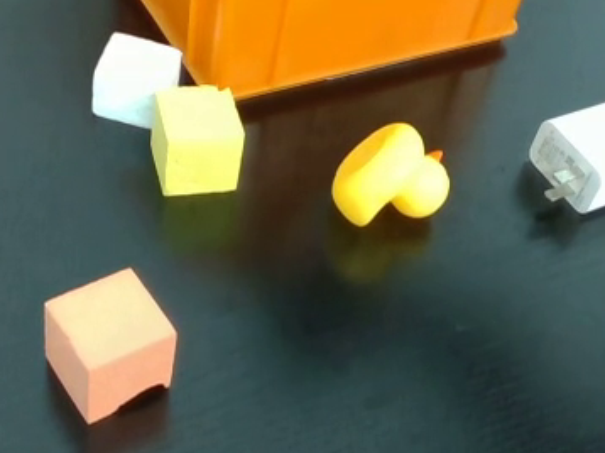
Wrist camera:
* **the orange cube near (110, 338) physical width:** 2.0 inches
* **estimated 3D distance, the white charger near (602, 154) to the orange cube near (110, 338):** 10.3 inches
